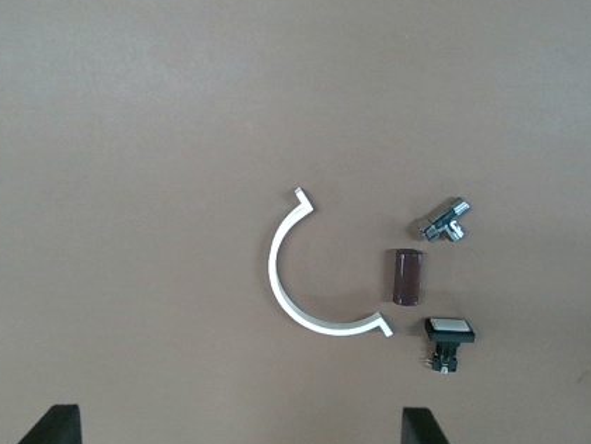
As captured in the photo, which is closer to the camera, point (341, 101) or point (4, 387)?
point (341, 101)

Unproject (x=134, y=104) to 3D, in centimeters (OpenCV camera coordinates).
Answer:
(-18.4, -13.3, 61.4)

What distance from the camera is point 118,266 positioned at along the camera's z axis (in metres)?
0.64

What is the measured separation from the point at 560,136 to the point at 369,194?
8.75 inches

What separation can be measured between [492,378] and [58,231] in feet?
1.81

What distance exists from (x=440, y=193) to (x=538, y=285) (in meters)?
0.16

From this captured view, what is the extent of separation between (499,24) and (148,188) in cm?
43.2

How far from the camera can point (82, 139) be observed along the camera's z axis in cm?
62.0

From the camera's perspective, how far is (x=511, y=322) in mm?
654

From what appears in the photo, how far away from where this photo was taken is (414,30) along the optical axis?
1.979 ft

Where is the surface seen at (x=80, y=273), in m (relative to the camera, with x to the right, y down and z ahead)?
(-0.259, 0.062, 0.645)

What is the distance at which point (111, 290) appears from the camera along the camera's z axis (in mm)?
648

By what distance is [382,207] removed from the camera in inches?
24.91

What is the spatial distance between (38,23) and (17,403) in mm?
464

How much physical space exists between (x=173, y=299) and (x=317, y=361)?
0.19 meters

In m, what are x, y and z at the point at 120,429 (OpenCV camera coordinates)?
(-0.223, 0.263, 0.676)

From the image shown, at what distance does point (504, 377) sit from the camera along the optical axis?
2.180 ft

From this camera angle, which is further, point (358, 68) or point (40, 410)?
point (40, 410)

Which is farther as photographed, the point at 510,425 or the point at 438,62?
the point at 510,425

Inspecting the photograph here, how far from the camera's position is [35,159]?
624mm

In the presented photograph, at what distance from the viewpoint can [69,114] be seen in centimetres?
61.6
